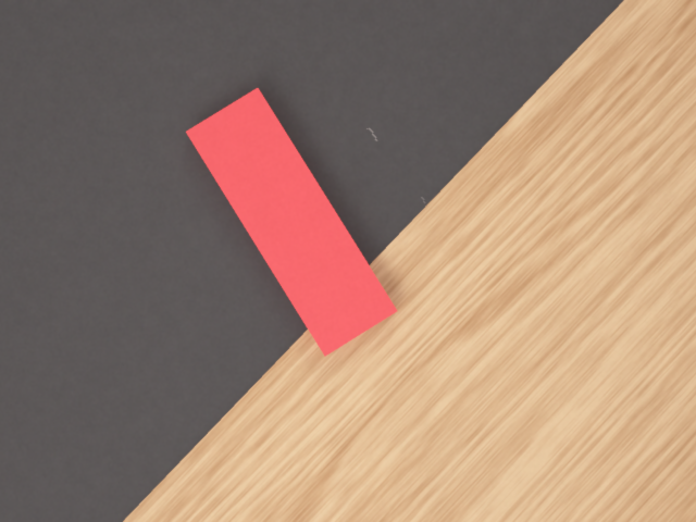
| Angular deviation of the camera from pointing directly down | 4° |
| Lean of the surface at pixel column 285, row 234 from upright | 90° |
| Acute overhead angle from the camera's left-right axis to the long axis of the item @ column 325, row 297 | 58° |
